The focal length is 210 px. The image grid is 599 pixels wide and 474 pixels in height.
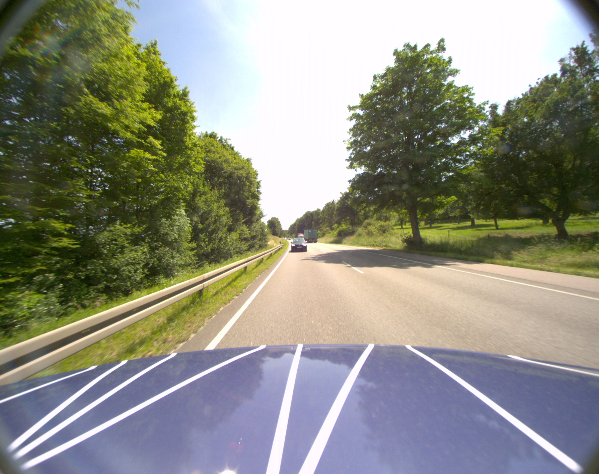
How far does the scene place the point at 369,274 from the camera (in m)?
9.19

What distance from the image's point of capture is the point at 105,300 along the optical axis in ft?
21.7

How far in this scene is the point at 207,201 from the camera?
13440 mm

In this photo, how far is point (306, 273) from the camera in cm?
982

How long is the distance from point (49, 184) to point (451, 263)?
16.7 m

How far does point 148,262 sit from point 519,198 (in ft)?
92.8

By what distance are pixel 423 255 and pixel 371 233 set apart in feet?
79.0

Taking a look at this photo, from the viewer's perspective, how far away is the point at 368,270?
397 inches

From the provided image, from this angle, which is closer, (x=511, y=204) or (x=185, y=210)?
(x=185, y=210)

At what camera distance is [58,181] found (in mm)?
5242

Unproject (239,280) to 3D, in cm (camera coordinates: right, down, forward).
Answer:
(-232, 156, 795)

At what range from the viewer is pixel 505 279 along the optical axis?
7312mm

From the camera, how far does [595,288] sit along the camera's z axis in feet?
19.7

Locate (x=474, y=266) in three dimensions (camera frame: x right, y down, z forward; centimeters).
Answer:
(880, 140, 1066)

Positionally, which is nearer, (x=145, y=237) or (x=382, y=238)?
(x=145, y=237)

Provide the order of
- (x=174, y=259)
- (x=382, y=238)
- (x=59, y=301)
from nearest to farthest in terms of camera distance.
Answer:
(x=59, y=301) < (x=174, y=259) < (x=382, y=238)

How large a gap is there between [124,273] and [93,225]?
1621mm

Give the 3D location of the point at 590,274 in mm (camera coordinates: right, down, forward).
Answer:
(11508, 1386, 8357)

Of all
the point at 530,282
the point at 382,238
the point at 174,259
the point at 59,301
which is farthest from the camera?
the point at 382,238

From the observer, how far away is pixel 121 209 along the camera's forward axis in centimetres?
700

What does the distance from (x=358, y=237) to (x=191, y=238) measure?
114ft

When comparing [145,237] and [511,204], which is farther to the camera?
[511,204]

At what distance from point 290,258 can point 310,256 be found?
8.67 ft
